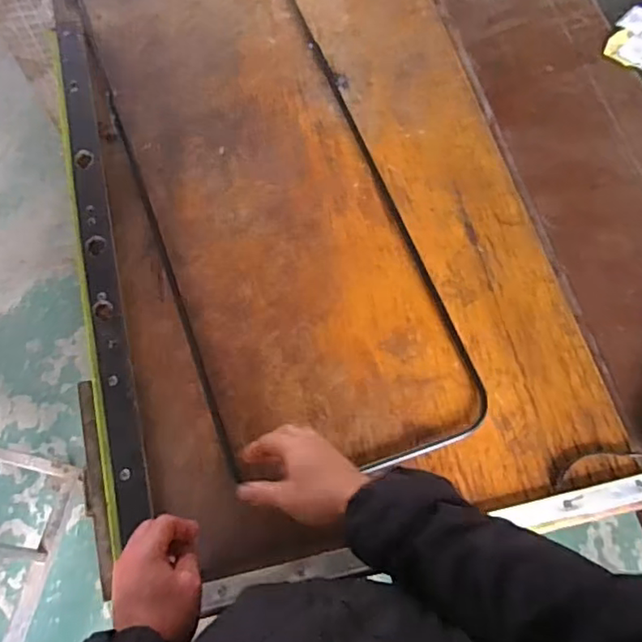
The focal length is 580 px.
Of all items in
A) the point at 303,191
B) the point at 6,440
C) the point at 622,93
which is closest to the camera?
the point at 303,191

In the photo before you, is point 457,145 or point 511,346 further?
point 457,145

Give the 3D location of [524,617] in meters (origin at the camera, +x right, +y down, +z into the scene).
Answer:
(0.130, 0.192, 0.391)

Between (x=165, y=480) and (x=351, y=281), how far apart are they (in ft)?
1.175

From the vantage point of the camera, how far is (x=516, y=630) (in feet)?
1.281

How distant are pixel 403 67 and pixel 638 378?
58.4cm

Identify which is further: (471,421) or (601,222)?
(601,222)

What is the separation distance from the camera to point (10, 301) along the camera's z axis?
1.508 meters

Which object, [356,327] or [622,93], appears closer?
[356,327]

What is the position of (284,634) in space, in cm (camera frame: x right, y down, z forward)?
(-2.6, 20.4, 38.0)

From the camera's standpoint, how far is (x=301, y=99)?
0.920 metres

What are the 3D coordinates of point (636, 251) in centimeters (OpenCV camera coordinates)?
(43.6, -9.8, 85.3)

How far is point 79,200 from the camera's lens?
814mm

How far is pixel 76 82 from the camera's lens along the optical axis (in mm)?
881

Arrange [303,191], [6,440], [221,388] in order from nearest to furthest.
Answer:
1. [221,388]
2. [303,191]
3. [6,440]

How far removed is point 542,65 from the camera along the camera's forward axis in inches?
38.19

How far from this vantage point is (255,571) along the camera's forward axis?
665 mm

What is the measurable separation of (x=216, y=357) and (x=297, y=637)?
42.9 cm

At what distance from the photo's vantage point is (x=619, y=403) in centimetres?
77.5

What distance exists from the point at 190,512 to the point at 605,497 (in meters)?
0.489

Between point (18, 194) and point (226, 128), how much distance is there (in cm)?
107.9

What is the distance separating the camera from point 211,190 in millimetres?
838

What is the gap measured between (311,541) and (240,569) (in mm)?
88
